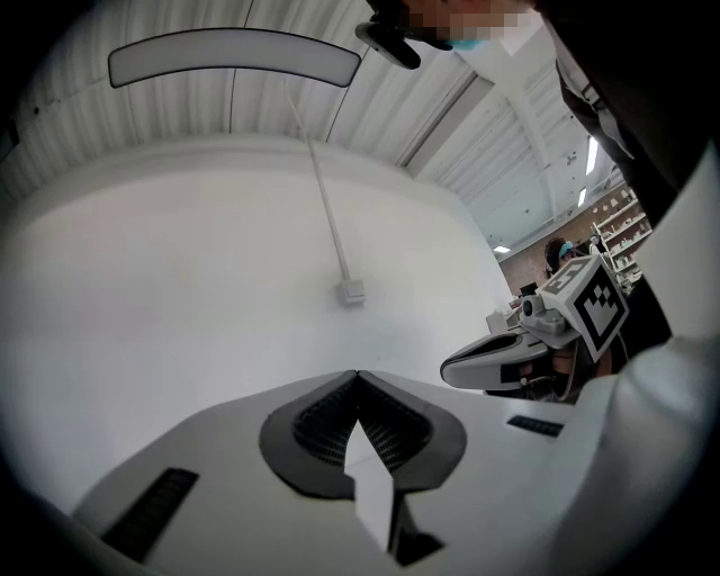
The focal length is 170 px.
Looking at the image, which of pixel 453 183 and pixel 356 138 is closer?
pixel 356 138

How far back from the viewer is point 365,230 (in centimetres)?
82.6

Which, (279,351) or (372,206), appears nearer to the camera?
(279,351)

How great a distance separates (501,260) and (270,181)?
6185 mm

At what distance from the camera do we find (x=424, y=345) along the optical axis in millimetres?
693

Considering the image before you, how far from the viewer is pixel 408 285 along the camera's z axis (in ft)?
2.627

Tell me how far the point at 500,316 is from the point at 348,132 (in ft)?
5.786

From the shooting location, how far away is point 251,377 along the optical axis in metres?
0.396

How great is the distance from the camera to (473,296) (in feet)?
3.469

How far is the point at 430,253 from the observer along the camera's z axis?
3.295 feet

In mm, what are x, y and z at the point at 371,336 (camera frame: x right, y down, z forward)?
(49, 180, 605)

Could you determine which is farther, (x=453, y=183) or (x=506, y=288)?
(x=453, y=183)

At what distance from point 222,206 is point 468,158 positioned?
230.8 cm

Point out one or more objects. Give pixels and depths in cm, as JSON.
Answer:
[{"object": "small switch box", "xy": [354, 294], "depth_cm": 59.9}]

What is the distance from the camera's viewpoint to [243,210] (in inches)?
22.97

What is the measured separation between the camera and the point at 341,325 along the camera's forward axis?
576mm

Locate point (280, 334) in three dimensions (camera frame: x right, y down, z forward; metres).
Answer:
(-0.235, 0.143, 0.479)

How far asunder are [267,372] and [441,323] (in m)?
0.778
